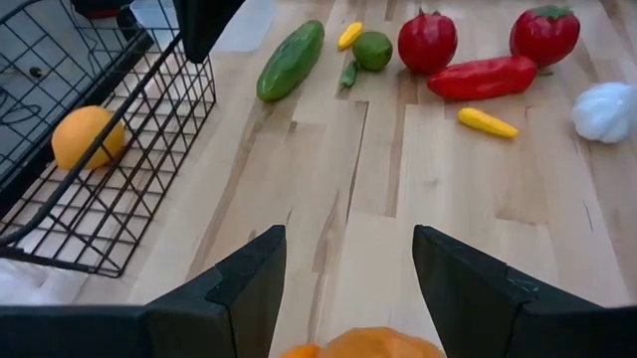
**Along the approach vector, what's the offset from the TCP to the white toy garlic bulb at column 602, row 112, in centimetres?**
21.6cm.

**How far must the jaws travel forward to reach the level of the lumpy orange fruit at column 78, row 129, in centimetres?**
23.1cm.

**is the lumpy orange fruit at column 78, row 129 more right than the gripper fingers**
No.

